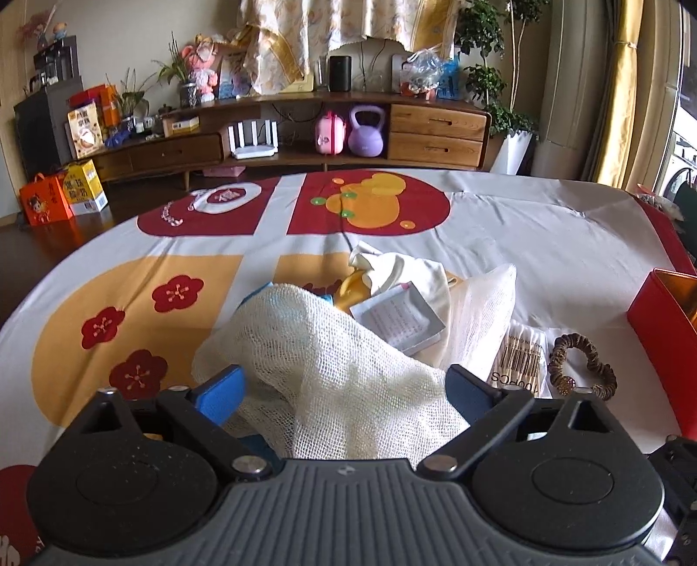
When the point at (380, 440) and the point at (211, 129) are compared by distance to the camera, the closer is the point at (380, 440).
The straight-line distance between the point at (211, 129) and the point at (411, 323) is 5 feet.
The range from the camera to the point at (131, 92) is 5 feet.
